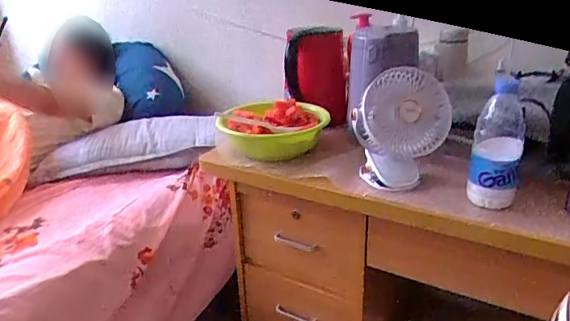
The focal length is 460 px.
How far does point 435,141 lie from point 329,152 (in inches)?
11.66

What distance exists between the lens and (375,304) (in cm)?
117.7

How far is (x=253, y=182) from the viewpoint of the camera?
940mm

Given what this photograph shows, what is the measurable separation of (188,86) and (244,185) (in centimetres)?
114.4

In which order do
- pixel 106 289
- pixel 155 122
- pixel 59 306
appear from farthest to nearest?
1. pixel 155 122
2. pixel 106 289
3. pixel 59 306

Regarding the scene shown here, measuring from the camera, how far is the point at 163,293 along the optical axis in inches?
45.82

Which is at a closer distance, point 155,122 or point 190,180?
point 190,180

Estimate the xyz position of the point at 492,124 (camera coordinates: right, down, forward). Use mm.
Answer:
(331, -57, 736)

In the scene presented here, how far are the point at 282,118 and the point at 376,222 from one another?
0.39 meters

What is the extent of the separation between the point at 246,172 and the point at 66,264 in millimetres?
415

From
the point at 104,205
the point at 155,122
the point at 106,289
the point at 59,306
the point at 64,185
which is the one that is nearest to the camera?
the point at 59,306

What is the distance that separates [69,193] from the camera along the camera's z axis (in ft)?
4.18

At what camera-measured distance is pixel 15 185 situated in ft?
4.05

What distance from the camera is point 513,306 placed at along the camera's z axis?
82.0cm

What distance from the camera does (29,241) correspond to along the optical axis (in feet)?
3.39

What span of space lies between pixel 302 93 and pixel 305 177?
0.93m

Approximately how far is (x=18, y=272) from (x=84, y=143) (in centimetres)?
56.4

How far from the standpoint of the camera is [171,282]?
46.77 inches

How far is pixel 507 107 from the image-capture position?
0.73 meters

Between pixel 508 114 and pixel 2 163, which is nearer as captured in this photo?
pixel 508 114

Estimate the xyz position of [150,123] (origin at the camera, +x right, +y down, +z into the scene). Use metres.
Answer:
(-0.439, -0.120, 1.502)

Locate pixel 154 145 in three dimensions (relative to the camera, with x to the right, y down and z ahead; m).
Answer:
(-0.409, -0.047, 1.444)
